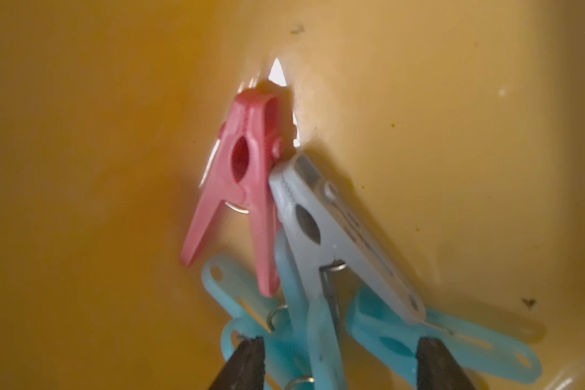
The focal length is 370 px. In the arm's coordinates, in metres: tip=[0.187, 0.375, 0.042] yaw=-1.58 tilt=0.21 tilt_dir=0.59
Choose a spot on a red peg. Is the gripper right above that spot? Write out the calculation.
Red peg: at (242, 167)
Spot straight below the gripper: (346, 320)
Error right in the image ≈ -0.029 m
Error up in the image ≈ 0.041 m
Image right, in the arm's axes = (cos(yaw), sin(yaw)) = (cos(-1.58), sin(-1.58)) = (-0.009, -1.000)
Image up, in the arm's axes = (-sin(yaw), cos(yaw)) = (1.000, -0.009)
Move = error right × image right + error up × image up = -0.029 × (-0.009, -1.000) + 0.041 × (1.000, -0.009) = (0.041, 0.029) m
New position = tip + move = (0.187, 0.375) + (0.041, 0.029) = (0.228, 0.404) m
Distance to move = √(0.041² + 0.029²) = 0.050 m
Lined up (within 0.02 m)? 0.050 ≥ 0.02, so no
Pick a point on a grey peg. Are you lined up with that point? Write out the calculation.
Grey peg: at (324, 229)
Spot straight below the gripper: (346, 320)
Error right in the image ≈ -0.006 m
Error up in the image ≈ 0.027 m
Image right, in the arm's axes = (cos(yaw), sin(yaw)) = (cos(-1.58), sin(-1.58)) = (-0.009, -1.000)
Image up, in the arm's axes = (-sin(yaw), cos(yaw)) = (1.000, -0.009)
Move = error right × image right + error up × image up = -0.006 × (-0.009, -1.000) + 0.027 × (1.000, -0.009) = (0.027, 0.006) m
New position = tip + move = (0.187, 0.375) + (0.027, 0.006) = (0.214, 0.381) m
Distance to move = √(0.027² + 0.006²) = 0.028 m
Lined up (within 0.02 m)? 0.028 ≥ 0.02, so no
